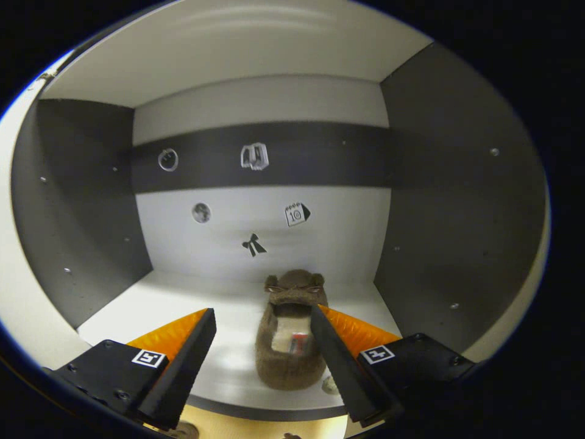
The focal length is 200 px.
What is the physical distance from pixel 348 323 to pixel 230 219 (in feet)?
0.907

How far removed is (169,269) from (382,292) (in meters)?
0.450

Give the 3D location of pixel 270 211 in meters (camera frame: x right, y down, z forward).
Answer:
(-0.036, -0.015, 0.327)

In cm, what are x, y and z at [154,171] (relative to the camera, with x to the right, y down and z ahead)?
(-26.5, -11.3, 30.0)

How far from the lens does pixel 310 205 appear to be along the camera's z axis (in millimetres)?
323

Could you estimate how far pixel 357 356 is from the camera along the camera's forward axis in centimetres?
7.2

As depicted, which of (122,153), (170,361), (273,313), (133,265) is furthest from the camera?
(133,265)

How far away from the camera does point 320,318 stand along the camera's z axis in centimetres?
12.4

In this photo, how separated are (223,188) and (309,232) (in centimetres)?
17.2

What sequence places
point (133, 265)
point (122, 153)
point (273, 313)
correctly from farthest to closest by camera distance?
point (133, 265), point (122, 153), point (273, 313)

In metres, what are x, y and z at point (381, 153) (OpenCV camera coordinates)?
(0.160, -0.128, 0.297)

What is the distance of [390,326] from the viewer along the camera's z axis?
22.9cm

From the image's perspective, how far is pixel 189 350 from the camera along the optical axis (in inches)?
2.77

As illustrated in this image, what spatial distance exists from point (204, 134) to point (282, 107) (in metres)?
0.146

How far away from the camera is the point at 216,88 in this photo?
26.1cm

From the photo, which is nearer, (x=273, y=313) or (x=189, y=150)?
(x=273, y=313)

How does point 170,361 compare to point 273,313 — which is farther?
point 273,313

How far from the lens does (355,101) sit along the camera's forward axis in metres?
0.271

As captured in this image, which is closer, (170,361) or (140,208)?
(170,361)

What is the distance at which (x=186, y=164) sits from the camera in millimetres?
301

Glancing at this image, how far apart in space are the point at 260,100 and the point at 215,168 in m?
0.159

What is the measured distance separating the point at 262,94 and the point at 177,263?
0.421 meters

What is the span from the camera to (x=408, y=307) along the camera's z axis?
0.211 m
